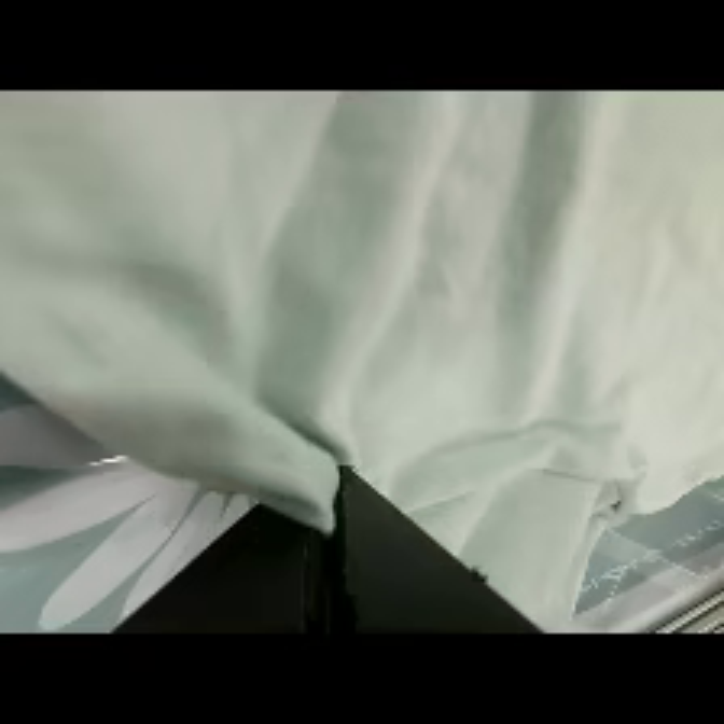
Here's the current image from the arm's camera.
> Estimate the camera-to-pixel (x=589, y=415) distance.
about 0.251 meters
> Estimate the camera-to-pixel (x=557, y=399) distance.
about 0.235 meters
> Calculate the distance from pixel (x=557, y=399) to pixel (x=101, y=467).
about 0.141 meters
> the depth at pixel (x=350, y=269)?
about 0.158 meters
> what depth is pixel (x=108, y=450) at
about 0.147 meters
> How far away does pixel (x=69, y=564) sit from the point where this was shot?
about 0.157 meters
